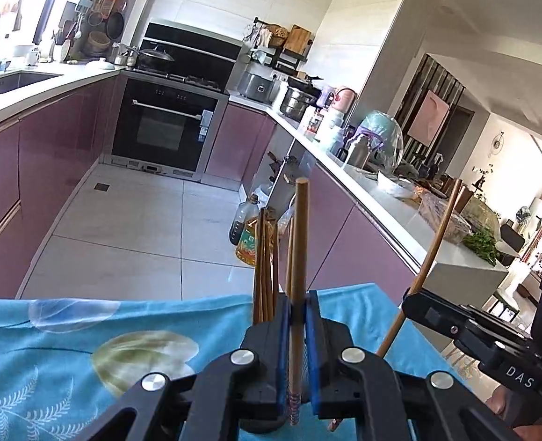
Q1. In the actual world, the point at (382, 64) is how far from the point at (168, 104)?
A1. Around 157 cm.

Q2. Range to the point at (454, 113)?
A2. Around 349 cm.

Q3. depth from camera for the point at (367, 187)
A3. Around 103 cm.

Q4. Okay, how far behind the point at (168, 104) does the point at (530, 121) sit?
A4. Around 81 cm.

